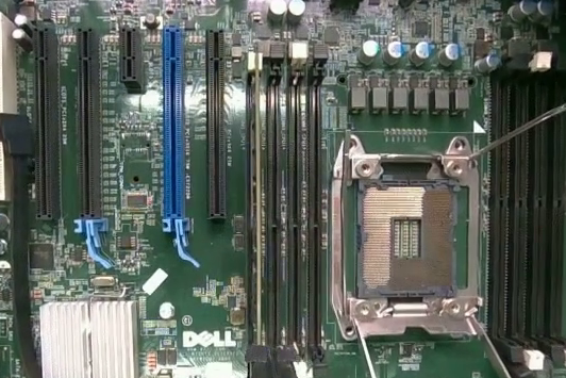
In three-dimensional space, how far apart are the CPU socket at (403,235) and the silver heatsink at (87,343)?
Answer:
About 164 millimeters.
is the CPU socket at (403,235) over 60 millimeters wide
Answer:
Yes.
Find the depth of the CPU socket at (403,235).
Answer:
About 211 millimeters.
